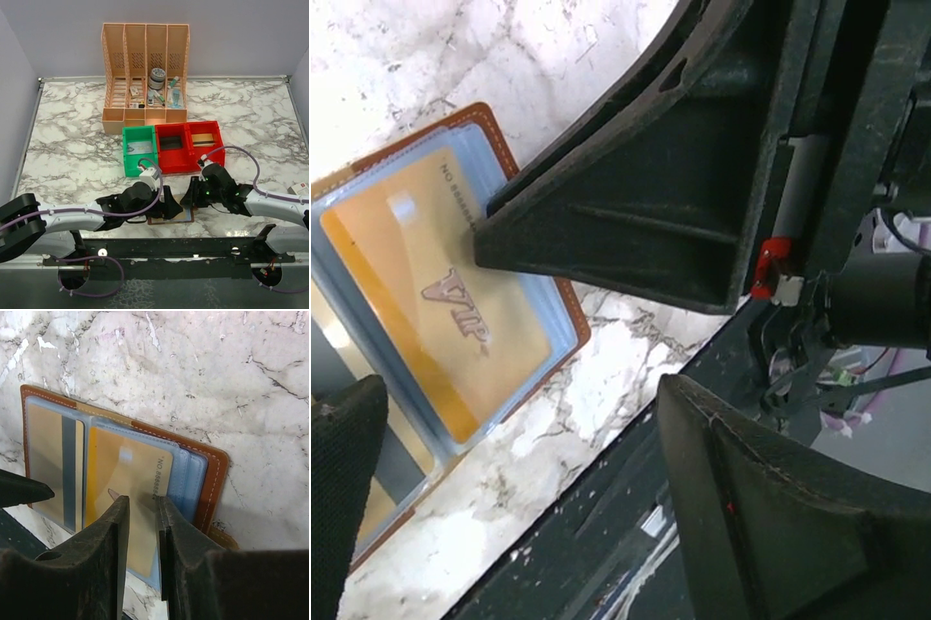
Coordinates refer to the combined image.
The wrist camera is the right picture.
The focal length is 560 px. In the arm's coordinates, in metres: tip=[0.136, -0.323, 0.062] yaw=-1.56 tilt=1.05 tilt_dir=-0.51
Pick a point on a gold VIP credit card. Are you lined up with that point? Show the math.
Gold VIP credit card: at (448, 310)
Spot straight below the gripper: (438, 371)
Gap right in the image: about 0.003 m
Gap up in the image: about 0.020 m
Image right, in the arm's axes = (cos(yaw), sin(yaw)) = (cos(-1.56), sin(-1.56)) = (0.011, -1.000)
Image up, in the arm's axes = (-sin(yaw), cos(yaw)) = (1.000, 0.011)
Move = gap right * image right + gap up * image up = 0.003 * (0.011, -1.000) + 0.020 * (1.000, 0.011) = (0.020, -0.003) m
Target = tip + move = (0.136, -0.323) + (0.020, -0.003) = (0.156, -0.326) m
Length of the move = sqrt(0.020^2 + (-0.003)^2) = 0.02022 m
Lined up (within 0.02 m)? 0.02022 >= 0.02, so no
